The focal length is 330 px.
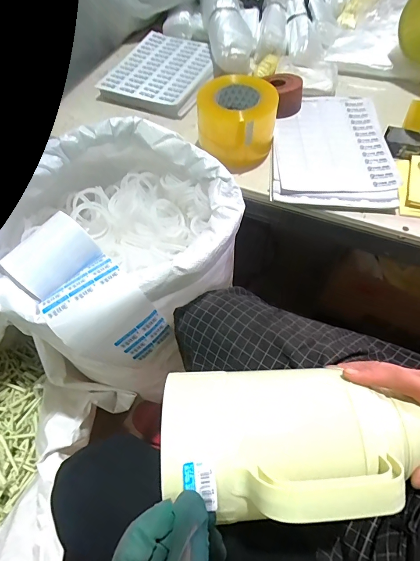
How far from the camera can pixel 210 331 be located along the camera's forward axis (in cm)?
45.8

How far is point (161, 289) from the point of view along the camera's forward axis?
1.414ft

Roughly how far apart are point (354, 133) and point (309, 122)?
0.09m

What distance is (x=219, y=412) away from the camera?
30.8 centimetres

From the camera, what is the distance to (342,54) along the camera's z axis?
29.33 inches

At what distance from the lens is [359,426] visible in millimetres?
286

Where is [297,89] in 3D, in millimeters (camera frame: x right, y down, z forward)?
(172, -376, 657)

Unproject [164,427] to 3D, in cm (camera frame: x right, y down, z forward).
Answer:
(-3.9, 12.5, 28.2)

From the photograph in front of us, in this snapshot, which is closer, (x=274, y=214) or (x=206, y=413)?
(x=206, y=413)

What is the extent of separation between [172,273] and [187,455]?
0.717 feet

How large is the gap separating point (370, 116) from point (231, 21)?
1.304ft

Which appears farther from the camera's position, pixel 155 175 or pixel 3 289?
pixel 155 175

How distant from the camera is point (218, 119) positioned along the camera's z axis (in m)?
0.56

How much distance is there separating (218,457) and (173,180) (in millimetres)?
423

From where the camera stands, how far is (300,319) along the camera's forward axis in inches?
18.59

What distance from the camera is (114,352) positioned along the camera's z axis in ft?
1.48

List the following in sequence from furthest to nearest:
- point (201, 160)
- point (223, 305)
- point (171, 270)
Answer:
1. point (201, 160)
2. point (223, 305)
3. point (171, 270)

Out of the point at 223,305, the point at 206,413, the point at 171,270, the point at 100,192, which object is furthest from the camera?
the point at 100,192

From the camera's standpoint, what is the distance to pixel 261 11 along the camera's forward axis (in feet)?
2.88

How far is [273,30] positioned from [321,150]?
40.0 centimetres

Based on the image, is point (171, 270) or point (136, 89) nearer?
point (171, 270)

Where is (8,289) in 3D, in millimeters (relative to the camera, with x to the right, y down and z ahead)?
(-261, 12, 430)

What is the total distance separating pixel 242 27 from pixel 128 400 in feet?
2.84
